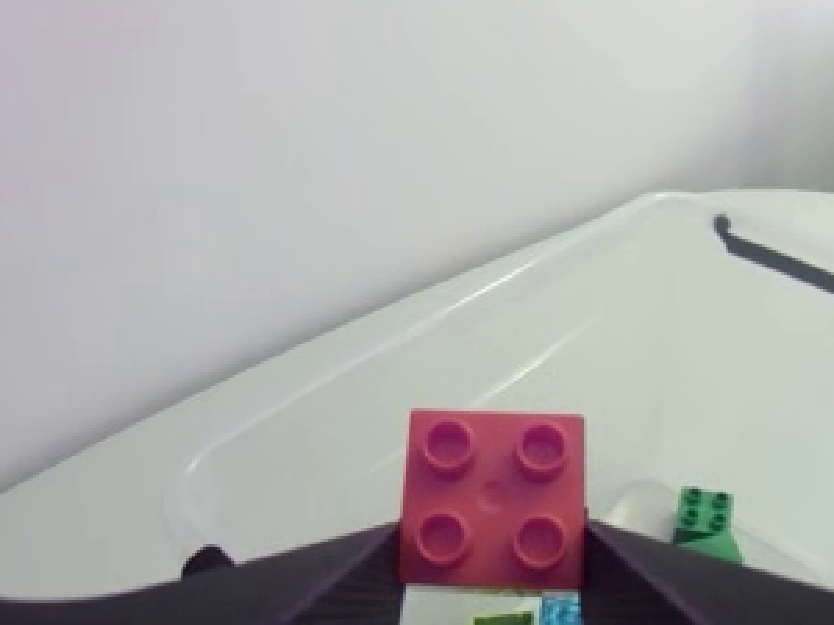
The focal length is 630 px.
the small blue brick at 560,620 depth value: 297 millimeters
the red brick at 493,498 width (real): 30 millimeters
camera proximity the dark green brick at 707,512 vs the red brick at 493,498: the red brick
